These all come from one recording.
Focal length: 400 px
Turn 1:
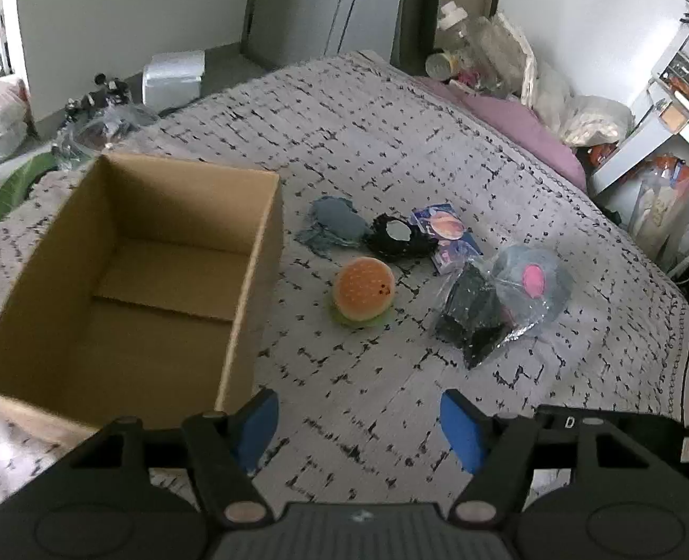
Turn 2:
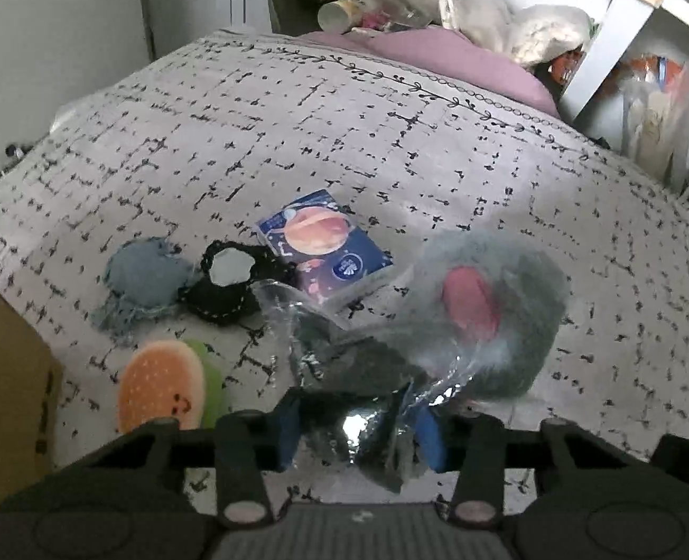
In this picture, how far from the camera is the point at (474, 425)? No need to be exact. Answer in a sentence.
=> The range from the camera to the point at (474, 425) is 9 cm.
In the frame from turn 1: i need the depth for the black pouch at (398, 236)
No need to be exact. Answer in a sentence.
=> The distance between the lens and the black pouch at (398, 236) is 36 cm.
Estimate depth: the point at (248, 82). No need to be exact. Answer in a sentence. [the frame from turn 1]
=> The point at (248, 82) appears at a camera distance of 49 cm.
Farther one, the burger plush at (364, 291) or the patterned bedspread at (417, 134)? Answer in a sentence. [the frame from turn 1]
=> In terms of distance to the camera, between the burger plush at (364, 291) and the patterned bedspread at (417, 134) the larger belongs to the patterned bedspread.
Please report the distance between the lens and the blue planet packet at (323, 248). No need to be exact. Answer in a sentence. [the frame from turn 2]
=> The blue planet packet at (323, 248) is at a depth of 22 cm.
